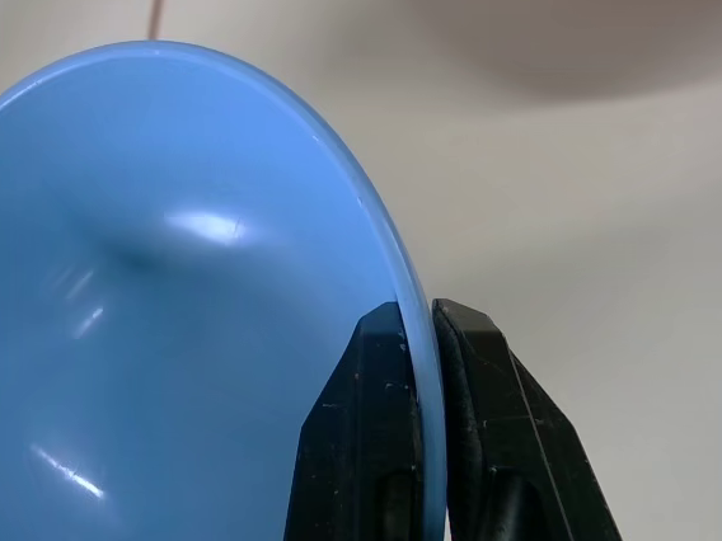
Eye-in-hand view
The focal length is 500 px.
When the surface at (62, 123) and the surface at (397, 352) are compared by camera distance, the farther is the surface at (62, 123).
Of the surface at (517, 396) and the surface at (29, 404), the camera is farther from the surface at (29, 404).
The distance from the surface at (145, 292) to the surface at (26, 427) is 5 cm.
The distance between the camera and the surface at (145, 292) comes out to 14 cm.
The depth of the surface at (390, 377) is 7 cm.
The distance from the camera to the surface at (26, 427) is 14 cm.
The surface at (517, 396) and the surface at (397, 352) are 2 cm apart.
